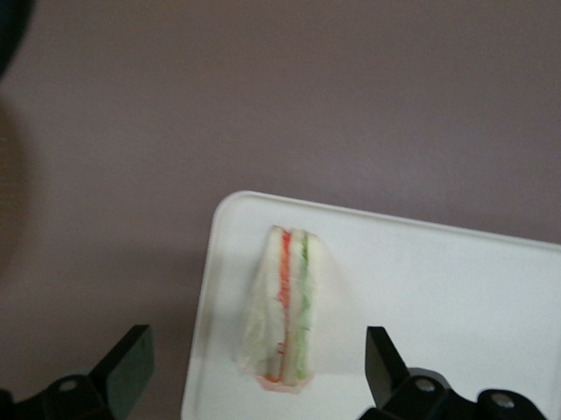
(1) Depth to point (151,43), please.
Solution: 14.9 inches
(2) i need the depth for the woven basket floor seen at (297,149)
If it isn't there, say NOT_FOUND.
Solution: NOT_FOUND
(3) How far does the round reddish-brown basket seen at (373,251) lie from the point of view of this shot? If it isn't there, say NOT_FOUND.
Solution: NOT_FOUND
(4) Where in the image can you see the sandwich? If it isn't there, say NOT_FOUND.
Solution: (284,308)
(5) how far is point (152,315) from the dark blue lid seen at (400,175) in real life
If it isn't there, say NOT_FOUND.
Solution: NOT_FOUND
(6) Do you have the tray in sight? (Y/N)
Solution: Y
